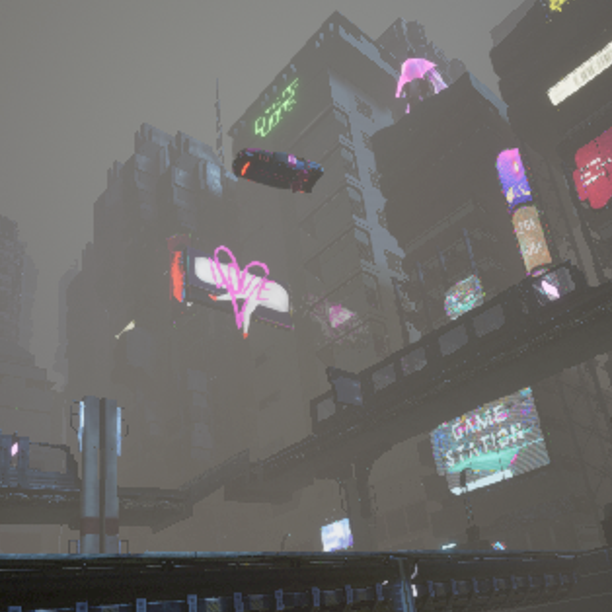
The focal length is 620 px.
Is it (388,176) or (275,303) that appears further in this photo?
(275,303)

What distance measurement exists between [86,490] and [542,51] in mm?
47143

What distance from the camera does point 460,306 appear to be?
4899cm

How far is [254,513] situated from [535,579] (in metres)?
57.2

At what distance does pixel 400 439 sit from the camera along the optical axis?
1754 inches

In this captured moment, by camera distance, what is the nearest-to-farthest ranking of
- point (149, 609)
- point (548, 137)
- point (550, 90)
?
1. point (149, 609)
2. point (550, 90)
3. point (548, 137)

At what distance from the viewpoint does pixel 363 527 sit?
4341 centimetres

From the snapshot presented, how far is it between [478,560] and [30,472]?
28.1 meters

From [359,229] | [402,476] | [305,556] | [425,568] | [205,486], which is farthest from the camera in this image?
[359,229]

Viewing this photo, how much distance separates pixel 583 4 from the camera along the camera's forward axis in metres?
51.1

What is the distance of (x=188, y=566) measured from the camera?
49.8ft

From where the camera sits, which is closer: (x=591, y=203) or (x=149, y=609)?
(x=149, y=609)

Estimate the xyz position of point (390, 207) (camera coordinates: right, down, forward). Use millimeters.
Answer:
(8408, -9064, 61220)

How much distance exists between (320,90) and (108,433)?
57666 millimetres

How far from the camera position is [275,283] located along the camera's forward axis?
255 feet

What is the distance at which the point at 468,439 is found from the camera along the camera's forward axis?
4634 cm

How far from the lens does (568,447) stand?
138ft

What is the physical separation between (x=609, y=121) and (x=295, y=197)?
44.4 m

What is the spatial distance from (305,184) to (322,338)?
3852 cm

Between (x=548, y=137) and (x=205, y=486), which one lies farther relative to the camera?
(x=548, y=137)

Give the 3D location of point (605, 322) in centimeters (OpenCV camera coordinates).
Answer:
(1575, 88, 3145)

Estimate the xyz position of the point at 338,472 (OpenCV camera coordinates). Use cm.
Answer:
(259, 1297, 4688)

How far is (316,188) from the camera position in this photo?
80846mm
